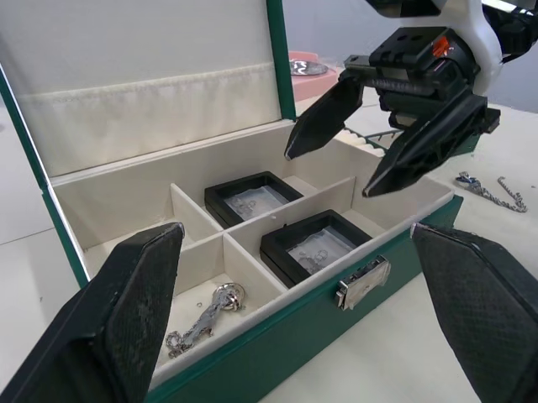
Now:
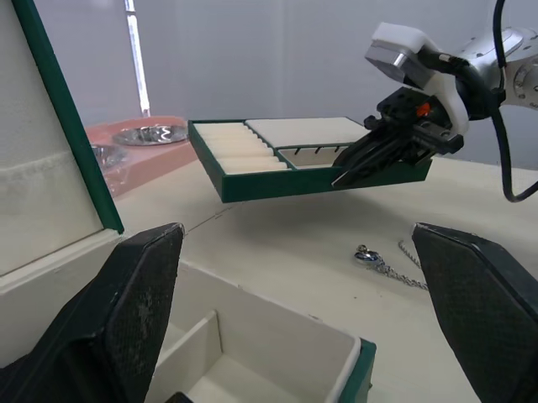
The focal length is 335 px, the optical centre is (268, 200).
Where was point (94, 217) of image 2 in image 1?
[278, 110]
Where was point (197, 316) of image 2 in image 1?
[340, 180]
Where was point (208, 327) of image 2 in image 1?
[349, 183]
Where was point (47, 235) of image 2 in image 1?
[254, 114]
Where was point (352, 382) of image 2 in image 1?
[443, 208]
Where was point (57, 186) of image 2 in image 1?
[263, 84]
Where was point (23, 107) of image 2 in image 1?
[255, 29]
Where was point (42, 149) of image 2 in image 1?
[260, 58]
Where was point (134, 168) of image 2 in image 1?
hidden
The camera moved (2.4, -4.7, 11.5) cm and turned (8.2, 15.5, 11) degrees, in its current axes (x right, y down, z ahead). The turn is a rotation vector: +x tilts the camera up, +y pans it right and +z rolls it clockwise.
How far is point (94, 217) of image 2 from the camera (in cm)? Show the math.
In image 1: (278, 110)
Lens distortion: small
With the camera's turn undone = (278, 110) rotated by (-8.2, -15.5, -11) degrees = (174, 166)
Shift in x = 174 − 94 = 80 px
Pixels from centre = 174 − 268 = -94 px
Depth = (focal length × move right − pixels from centre × move ahead) / shift = (335 × 2.4 − (-94) × 11.5) / 80 = (804 − (-1081)) / 80 = 1885 / 80 = 23.6 cm
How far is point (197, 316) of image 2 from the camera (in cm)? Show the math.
In image 1: (340, 180)
Lens distortion: small
With the camera's turn undone = (340, 180) rotated by (-8.2, -15.5, -11) degrees = (248, 223)
Shift in y = 223 − 316 = -93 px
Pixels from centre = 223 − 200 = 23 px
Depth = (focal length × move down − pixels from centre × move ahead) / shift = (335 × (-4.7) − 23 × 11.5) / (-93) = (-1574.5 − 264.5) / (-93) = -1839 / (-93) = 19.8 cm
